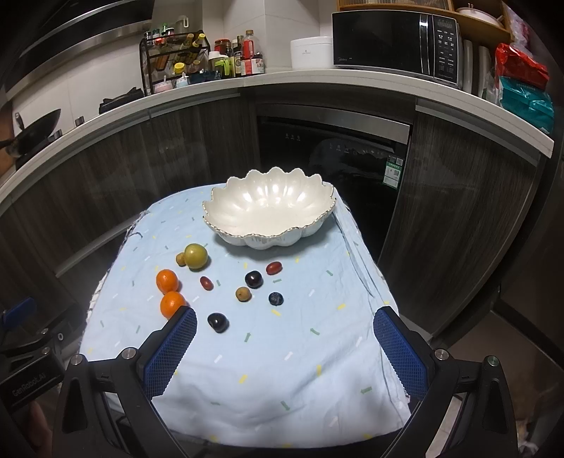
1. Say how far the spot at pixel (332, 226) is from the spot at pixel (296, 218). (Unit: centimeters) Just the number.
8.1
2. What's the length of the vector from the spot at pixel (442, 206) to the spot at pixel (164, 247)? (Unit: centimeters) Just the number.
65.2
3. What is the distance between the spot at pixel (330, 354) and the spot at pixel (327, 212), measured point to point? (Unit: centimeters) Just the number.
25.3
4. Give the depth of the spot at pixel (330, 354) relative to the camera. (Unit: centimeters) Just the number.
25.1
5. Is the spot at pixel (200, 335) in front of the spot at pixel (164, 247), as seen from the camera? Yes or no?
Yes.
